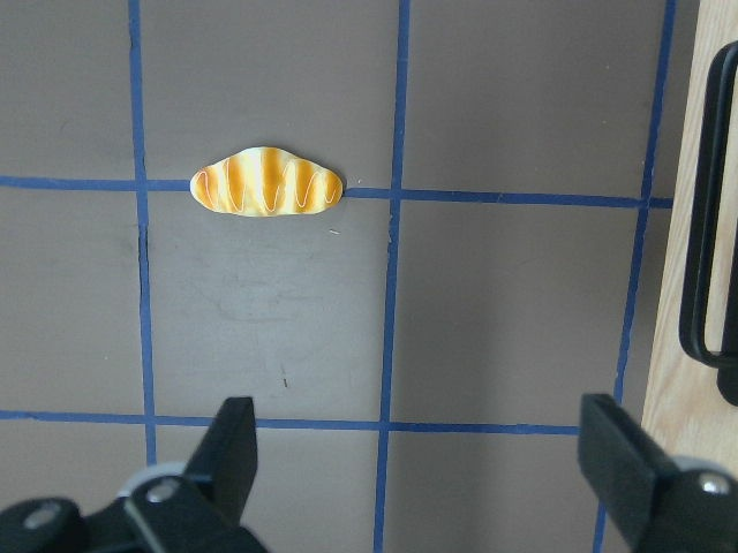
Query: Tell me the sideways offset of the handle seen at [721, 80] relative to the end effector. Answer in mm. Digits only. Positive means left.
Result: -178
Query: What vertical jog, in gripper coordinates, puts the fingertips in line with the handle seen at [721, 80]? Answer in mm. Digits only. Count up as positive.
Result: 116
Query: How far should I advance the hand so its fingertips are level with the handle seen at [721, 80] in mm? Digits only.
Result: 175
